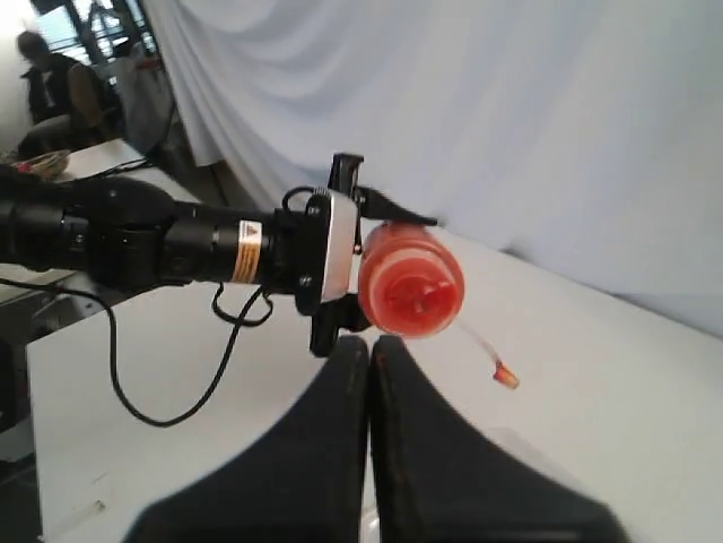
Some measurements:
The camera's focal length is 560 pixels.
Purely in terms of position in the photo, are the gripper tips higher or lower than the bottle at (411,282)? Lower.
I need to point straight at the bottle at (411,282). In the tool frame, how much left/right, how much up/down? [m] Right by 0.032 m, down by 0.064 m.
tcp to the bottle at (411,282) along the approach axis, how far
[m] 0.210 m.
